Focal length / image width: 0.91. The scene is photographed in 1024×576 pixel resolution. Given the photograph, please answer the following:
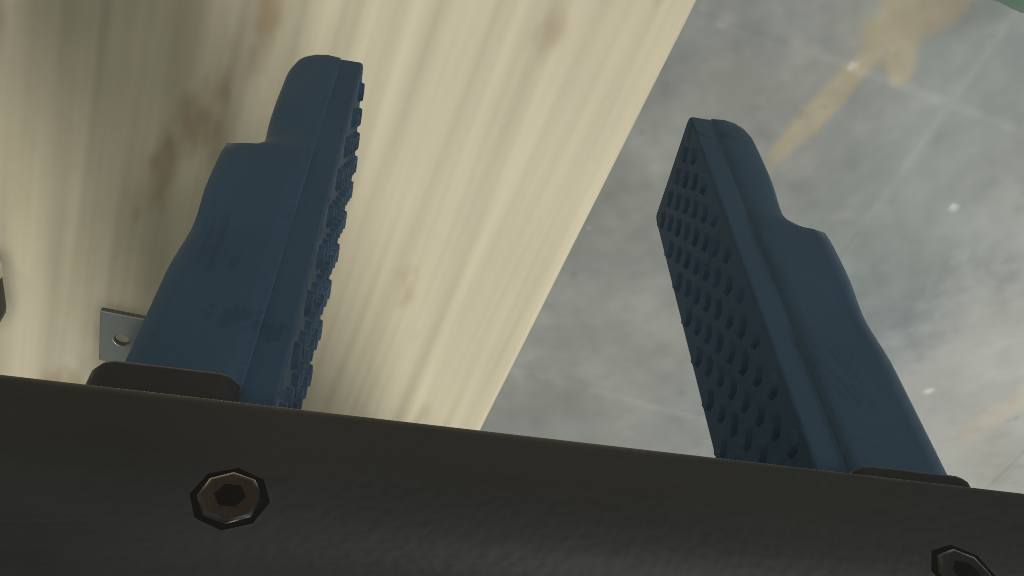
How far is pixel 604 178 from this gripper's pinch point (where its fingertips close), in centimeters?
25.0

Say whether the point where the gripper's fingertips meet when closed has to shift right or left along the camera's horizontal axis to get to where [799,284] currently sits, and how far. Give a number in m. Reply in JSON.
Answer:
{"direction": "right", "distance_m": 0.034}

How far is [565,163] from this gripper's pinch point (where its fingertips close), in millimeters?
244

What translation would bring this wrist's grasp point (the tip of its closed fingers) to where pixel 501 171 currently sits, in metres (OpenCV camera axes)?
(-0.005, -0.026, 0.243)

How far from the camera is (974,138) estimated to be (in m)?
1.27

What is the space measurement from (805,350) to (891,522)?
3.7 centimetres

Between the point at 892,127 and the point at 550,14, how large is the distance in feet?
3.42

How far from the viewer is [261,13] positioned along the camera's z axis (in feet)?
1.15

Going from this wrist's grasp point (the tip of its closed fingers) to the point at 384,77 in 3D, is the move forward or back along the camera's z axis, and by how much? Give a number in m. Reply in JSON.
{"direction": "forward", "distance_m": 0.216}

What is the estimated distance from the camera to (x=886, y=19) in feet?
3.84

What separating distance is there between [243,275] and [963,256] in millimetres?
1480

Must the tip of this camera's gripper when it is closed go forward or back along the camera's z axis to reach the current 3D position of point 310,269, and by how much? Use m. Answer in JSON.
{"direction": "back", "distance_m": 0.051}

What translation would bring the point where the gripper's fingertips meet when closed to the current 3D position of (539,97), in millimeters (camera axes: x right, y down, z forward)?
(10, -53, 222)

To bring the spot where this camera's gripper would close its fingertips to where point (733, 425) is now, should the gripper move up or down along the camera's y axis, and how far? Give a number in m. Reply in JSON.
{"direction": "down", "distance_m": 0.040}

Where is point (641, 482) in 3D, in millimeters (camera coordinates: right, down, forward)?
(9, 14, 67)

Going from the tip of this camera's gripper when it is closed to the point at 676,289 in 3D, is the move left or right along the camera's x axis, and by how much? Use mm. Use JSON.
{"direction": "right", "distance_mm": 24}

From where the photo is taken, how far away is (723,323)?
0.389 feet

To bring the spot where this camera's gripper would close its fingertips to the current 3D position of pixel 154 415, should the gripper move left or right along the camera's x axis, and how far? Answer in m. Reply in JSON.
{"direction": "left", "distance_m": 0.025}

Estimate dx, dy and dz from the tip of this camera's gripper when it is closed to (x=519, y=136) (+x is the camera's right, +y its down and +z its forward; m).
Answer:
(0.002, -0.039, 0.233)

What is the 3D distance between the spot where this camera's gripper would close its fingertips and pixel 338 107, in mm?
33
